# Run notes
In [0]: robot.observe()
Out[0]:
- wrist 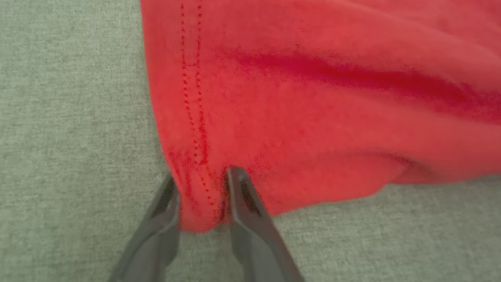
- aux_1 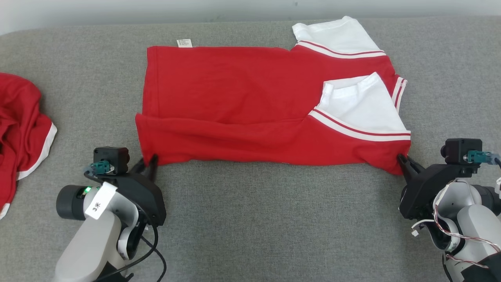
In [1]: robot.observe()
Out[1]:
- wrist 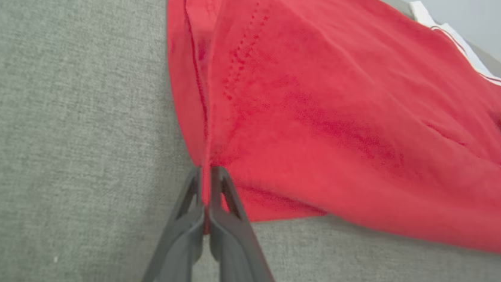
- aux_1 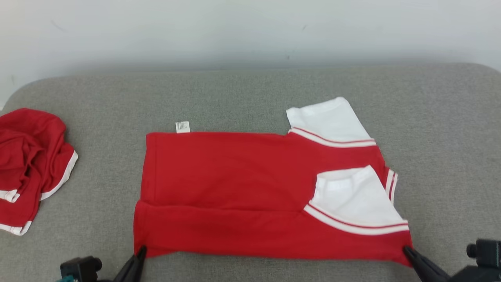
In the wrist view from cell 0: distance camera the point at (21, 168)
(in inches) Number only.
3.4
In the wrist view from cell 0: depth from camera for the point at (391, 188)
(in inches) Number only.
4.4
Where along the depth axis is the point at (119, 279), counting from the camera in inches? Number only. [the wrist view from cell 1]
3.4
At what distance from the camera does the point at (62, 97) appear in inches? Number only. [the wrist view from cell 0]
4.0
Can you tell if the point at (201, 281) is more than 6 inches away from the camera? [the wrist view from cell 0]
Nope
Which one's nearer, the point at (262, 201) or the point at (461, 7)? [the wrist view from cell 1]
point at (262, 201)
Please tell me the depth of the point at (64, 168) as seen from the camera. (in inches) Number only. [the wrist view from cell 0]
3.6
